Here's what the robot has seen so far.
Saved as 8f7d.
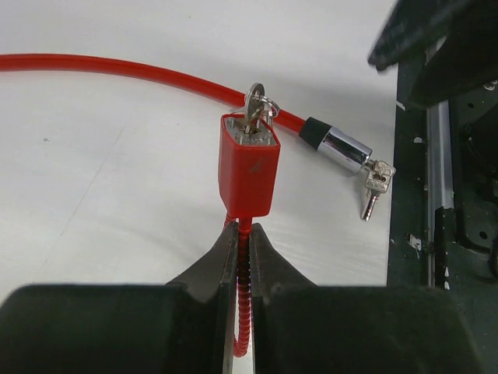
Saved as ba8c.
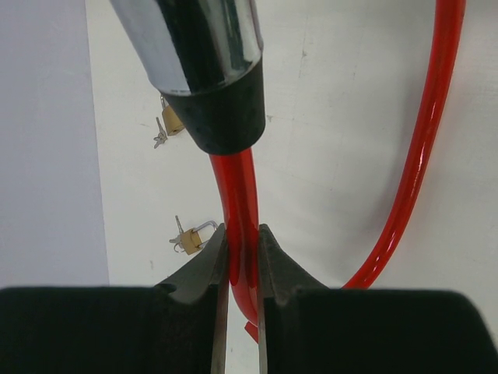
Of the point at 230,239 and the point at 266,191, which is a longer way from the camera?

The point at 266,191.

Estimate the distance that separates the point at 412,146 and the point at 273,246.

13.2 cm.

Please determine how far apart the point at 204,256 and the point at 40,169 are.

56.3 cm.

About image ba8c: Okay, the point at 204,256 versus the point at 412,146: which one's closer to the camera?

The point at 204,256.

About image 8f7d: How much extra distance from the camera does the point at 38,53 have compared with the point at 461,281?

6.8 cm.

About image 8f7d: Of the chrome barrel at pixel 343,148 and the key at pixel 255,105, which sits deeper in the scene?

The chrome barrel.

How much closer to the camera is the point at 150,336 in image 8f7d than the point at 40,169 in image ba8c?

49.9 cm.

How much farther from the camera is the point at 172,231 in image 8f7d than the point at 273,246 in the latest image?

11.6 cm.

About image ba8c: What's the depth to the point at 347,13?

21.1 cm.

